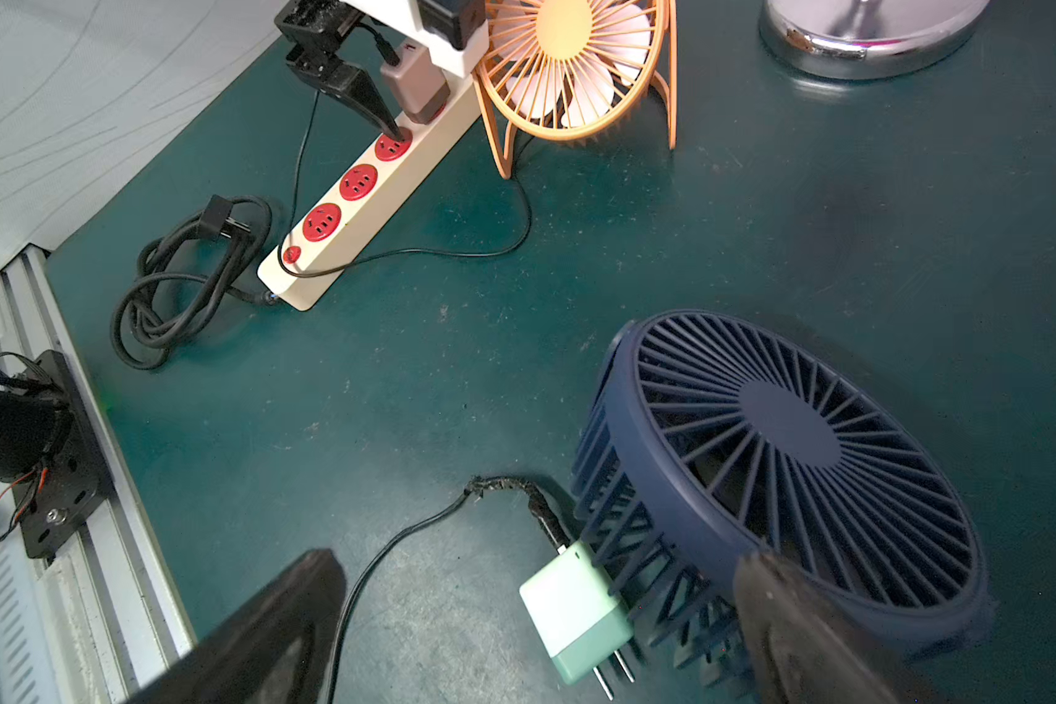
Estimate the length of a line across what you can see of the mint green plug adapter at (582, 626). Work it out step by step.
Actual size ≈ 4.2 cm
Opposite edges: (545, 648), (622, 603)
Size in the image = √((622 − 545)² + (648 − 603)²) = 89 px
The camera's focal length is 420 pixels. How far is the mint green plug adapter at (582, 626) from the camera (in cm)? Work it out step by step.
Depth = focal length × actual size / size in the image = 420 × 4.2 / 89 = 19.8 cm
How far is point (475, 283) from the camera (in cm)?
33.3
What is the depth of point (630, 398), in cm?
14.4
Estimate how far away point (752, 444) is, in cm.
14.7
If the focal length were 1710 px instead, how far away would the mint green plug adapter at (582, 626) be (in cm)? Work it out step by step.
Depth = focal length × actual size / size in the image = 1710 × 4.2 / 89 = 80.7 cm
